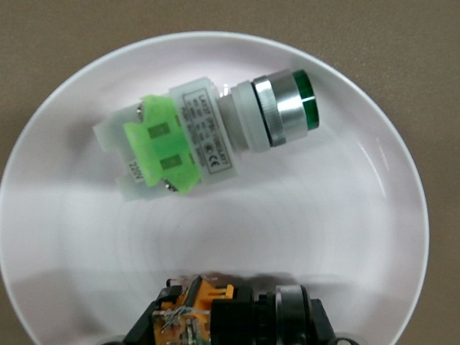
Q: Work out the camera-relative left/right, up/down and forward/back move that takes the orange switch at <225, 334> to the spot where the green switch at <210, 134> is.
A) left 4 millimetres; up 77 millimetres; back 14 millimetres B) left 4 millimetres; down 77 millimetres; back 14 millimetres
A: A) left 4 millimetres; up 77 millimetres; back 14 millimetres
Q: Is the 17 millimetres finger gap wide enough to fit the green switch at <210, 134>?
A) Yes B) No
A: B) No
